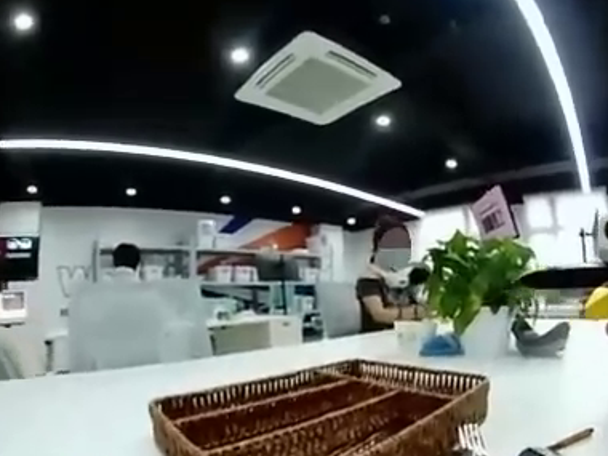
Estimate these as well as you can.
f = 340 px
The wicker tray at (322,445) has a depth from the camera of 0.3 metres.
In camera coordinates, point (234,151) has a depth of 3.6 metres.
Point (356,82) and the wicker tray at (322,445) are 2.5 metres apart.
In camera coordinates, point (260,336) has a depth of 2.8 metres.
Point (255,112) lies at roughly 3.0 metres from the camera.
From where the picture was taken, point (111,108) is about 2.5 metres away.
